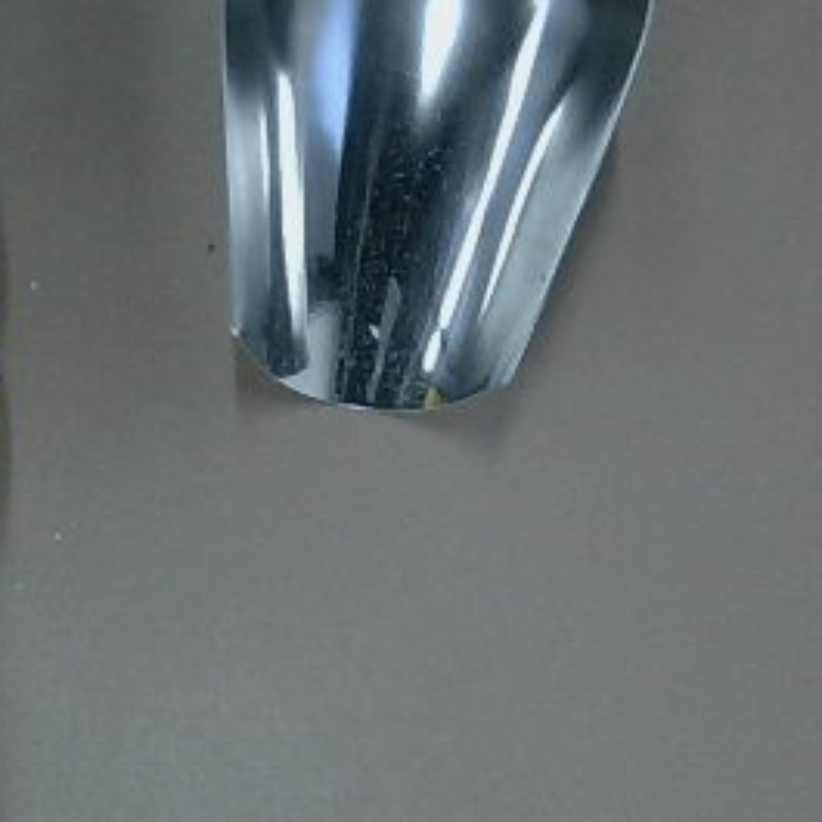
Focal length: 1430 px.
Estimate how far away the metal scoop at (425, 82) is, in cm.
33.5
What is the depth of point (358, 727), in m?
0.376
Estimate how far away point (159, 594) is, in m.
0.371
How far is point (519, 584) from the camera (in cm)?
37.4
